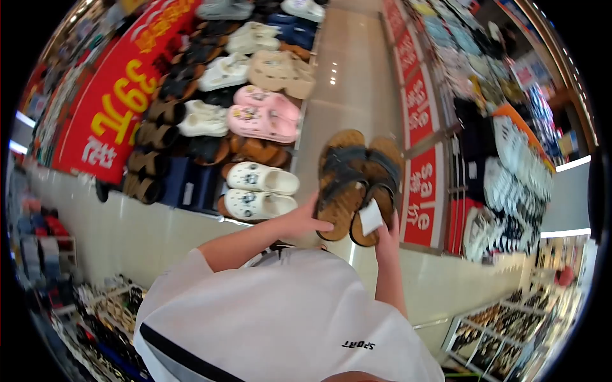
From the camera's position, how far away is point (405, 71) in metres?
1.48

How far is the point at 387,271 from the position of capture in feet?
1.37

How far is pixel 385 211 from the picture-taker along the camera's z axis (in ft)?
1.38

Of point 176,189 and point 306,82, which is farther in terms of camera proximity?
point 306,82

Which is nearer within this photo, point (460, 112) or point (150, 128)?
point (150, 128)

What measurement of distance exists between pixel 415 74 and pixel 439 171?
99.9 cm

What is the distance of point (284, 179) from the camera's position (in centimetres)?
70.3

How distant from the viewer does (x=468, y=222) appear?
71.4 cm

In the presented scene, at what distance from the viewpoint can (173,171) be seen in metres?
0.59

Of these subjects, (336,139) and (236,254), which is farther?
(336,139)

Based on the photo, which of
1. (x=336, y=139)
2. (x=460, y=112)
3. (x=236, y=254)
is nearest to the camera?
(x=236, y=254)

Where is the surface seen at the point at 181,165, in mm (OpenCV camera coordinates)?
(-431, -109, 593)

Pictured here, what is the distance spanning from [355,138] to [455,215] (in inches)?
33.01

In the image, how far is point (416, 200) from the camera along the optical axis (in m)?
1.25

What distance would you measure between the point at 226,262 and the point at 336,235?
9.94 inches

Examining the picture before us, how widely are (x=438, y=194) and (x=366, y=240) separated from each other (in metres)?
0.89

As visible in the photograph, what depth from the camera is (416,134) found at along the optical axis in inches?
51.51

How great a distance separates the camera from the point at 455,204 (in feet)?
2.75

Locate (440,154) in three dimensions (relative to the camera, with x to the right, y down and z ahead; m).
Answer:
(0.882, -0.263, 1.013)

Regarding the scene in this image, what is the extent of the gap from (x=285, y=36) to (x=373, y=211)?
1.02 meters

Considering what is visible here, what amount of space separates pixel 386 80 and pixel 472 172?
1557 mm

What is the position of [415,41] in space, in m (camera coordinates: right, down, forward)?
(1.105, -1.522, 1.214)

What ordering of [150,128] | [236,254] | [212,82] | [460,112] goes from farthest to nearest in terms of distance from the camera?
[460,112] → [212,82] → [150,128] → [236,254]
